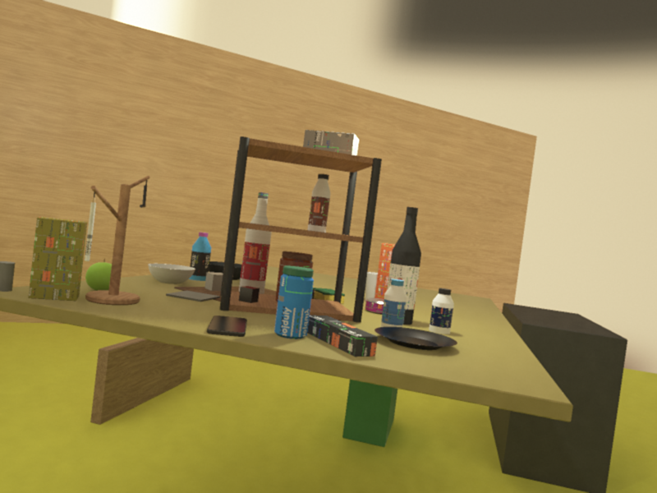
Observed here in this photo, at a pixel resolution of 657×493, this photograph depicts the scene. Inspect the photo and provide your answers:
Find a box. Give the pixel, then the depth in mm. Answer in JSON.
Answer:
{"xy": [57, 259], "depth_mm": 1035}

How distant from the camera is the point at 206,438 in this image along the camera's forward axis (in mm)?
2288

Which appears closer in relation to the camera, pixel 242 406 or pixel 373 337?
pixel 373 337

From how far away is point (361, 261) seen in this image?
1207 mm

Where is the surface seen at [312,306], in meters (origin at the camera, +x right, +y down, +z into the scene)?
(-0.041, 0.154, 1.275)

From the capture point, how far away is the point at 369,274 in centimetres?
159.9

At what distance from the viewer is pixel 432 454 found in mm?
2417

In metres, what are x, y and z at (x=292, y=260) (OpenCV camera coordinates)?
(-0.089, 0.036, 1.245)

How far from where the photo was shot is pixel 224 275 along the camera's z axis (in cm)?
114.2

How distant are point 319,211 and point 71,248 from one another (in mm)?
593

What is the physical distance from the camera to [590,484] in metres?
2.21

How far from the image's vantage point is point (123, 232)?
109.8 centimetres

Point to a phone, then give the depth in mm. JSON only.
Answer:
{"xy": [227, 326], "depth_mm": 950}

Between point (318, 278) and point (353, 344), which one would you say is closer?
point (353, 344)

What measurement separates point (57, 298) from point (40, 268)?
7.1 cm

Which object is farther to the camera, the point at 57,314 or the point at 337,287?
the point at 337,287

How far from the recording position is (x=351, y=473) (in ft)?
6.96

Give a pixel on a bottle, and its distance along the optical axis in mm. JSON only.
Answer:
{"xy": [200, 257], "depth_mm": 1632}

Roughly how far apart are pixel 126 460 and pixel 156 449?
14.5 centimetres

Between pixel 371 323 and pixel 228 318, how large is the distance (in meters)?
0.38
